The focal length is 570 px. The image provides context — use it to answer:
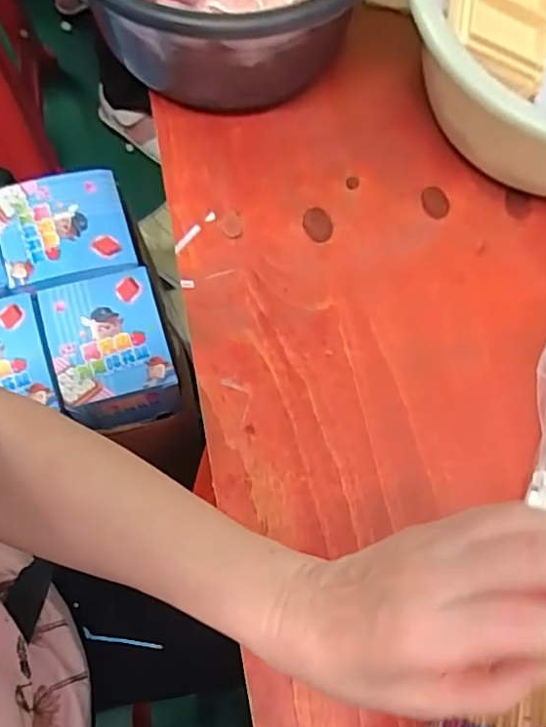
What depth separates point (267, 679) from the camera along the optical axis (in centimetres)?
34.6

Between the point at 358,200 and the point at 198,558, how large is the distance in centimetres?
35.4

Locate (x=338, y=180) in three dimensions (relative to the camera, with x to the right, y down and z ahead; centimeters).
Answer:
(5.3, -12.6, 53.6)

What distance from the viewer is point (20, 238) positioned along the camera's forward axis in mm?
820

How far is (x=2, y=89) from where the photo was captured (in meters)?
1.16

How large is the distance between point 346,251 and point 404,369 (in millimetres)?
111

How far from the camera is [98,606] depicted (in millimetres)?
450

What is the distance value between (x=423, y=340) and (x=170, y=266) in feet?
2.98

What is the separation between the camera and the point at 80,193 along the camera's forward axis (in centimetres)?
84.3

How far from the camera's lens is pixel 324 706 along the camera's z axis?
33.5 centimetres

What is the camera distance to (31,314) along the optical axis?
77.7 centimetres

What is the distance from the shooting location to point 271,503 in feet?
1.33

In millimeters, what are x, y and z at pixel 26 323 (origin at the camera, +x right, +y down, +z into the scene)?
(-313, -22, 771)

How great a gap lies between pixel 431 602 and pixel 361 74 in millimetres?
497

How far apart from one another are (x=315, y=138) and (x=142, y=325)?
1.069 feet

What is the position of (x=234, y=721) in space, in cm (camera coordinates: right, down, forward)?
(-7.2, 68.3, 91.2)

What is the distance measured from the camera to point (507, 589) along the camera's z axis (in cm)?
19.8
